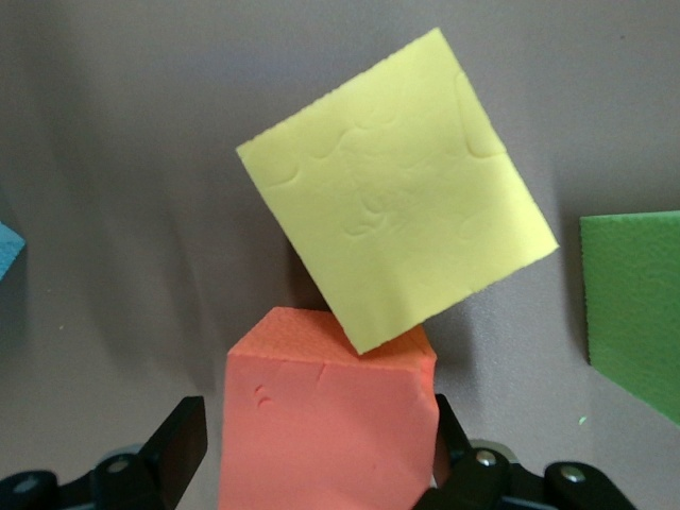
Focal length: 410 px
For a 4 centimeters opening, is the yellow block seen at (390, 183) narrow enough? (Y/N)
N

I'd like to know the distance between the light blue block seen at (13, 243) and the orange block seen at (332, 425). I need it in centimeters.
15.4

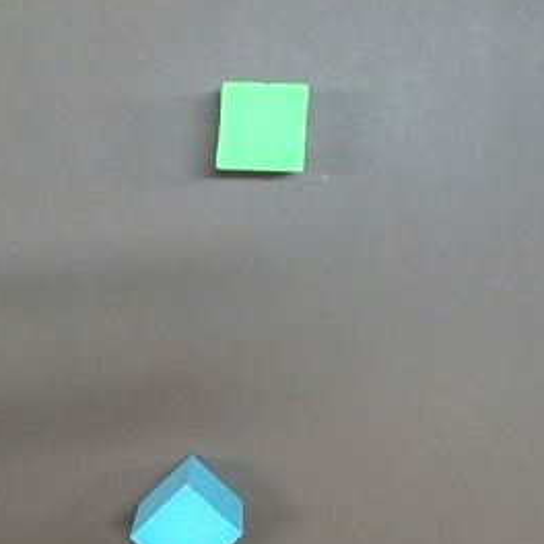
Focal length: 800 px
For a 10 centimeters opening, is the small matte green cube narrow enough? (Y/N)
Y

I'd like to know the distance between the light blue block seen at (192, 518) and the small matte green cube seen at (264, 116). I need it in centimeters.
29.3

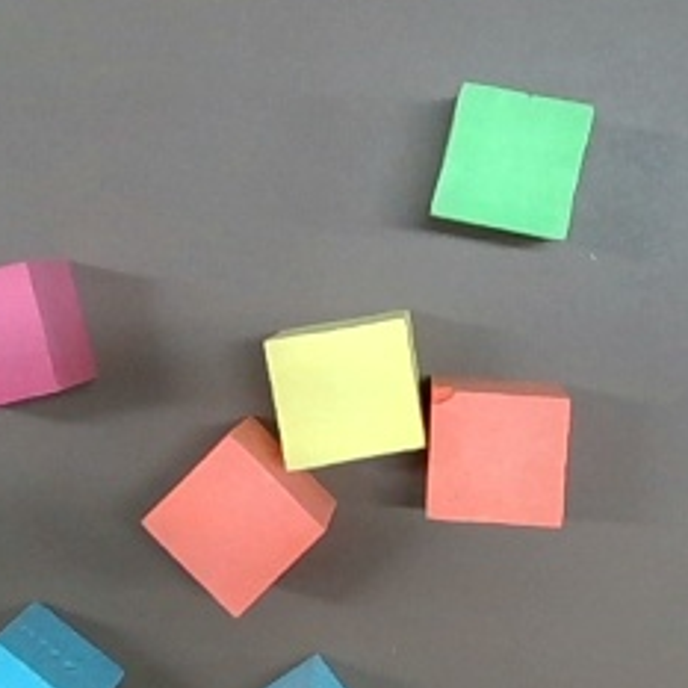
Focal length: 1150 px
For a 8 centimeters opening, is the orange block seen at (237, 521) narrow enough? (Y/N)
Y

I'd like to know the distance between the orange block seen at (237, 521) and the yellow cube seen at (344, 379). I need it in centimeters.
8.1

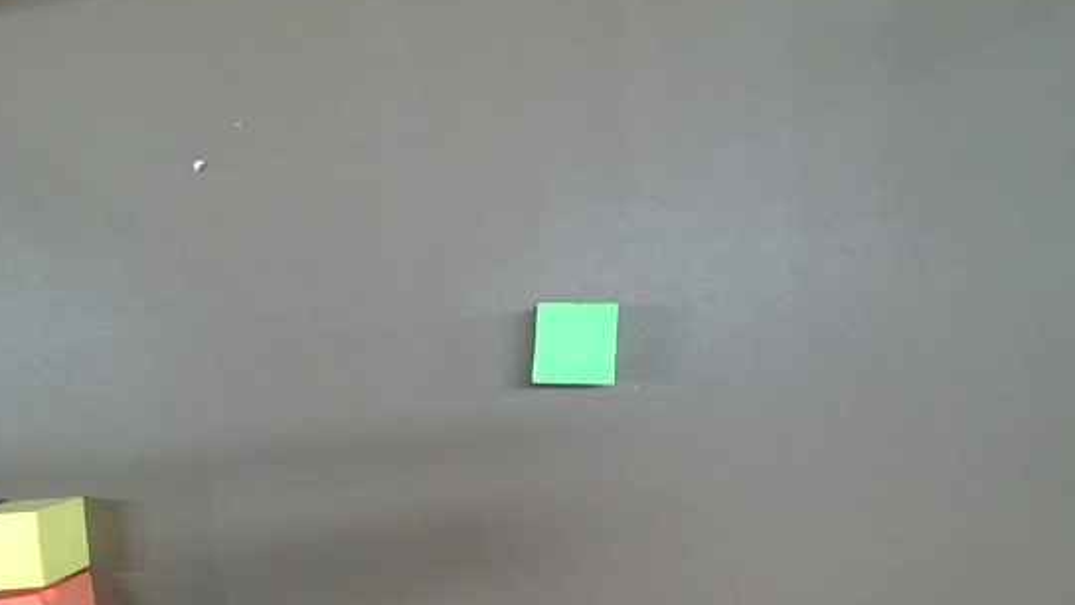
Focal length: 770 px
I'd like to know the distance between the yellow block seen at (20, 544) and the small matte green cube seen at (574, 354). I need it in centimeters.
44.0

